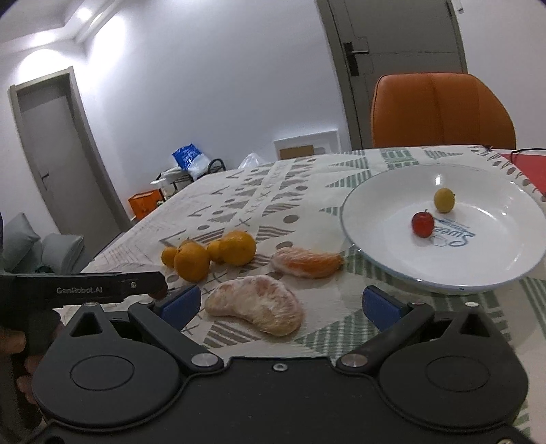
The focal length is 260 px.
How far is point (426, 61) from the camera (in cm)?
113.9
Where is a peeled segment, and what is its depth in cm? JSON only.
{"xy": [262, 301], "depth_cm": 19.1}
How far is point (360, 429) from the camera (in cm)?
3.4
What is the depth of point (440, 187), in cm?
25.3
